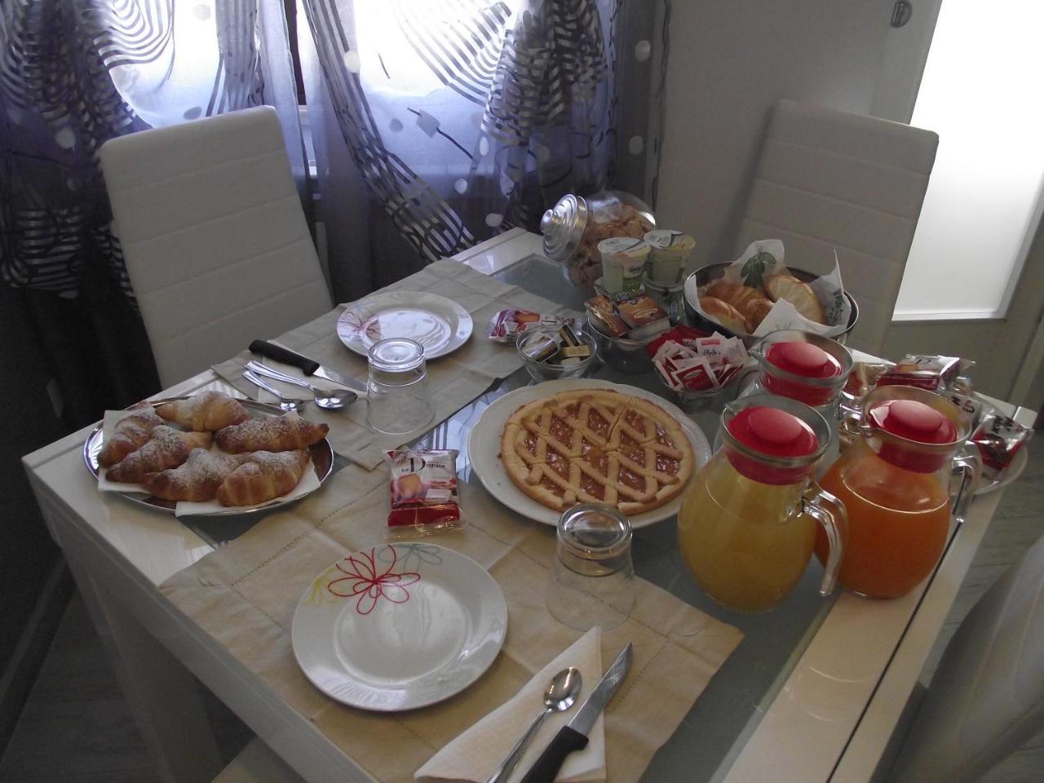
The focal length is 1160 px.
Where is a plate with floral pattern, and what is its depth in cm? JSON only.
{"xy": [399, 626], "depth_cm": 118.9}
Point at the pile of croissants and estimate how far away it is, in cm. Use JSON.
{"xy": [192, 457], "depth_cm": 135.3}
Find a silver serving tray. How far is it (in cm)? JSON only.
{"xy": [170, 506], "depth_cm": 131.6}
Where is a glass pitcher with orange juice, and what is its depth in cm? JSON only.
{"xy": [761, 506], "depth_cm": 114.6}
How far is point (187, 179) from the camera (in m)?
1.838
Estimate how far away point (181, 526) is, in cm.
130.7
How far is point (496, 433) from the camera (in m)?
1.436
